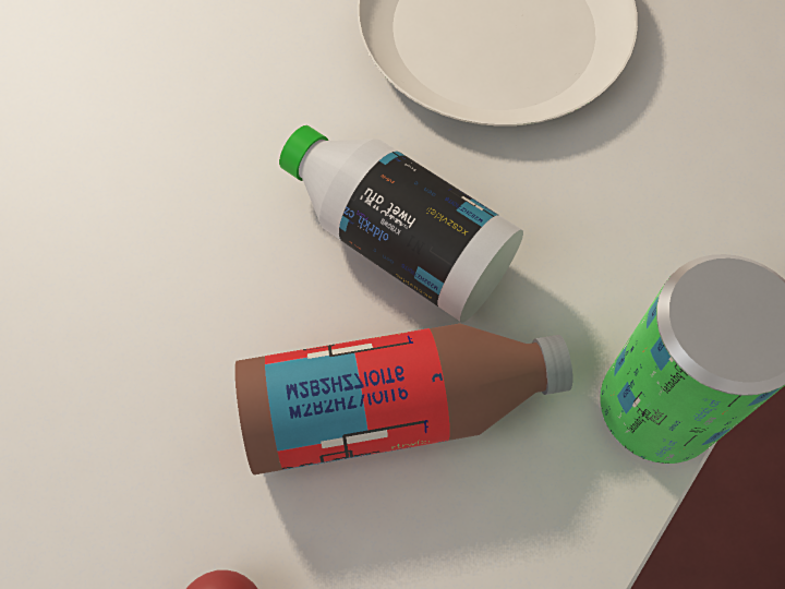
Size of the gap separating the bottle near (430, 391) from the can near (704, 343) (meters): 0.021
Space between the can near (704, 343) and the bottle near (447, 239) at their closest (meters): 0.079
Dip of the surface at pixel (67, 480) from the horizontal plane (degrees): 0
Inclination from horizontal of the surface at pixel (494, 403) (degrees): 56
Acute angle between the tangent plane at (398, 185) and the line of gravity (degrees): 90
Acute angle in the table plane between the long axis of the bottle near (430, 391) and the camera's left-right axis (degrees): 10
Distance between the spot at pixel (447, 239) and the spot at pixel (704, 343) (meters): 0.146
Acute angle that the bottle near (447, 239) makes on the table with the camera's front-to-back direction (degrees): 54
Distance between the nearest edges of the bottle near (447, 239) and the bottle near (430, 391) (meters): 0.006
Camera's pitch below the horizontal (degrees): 65
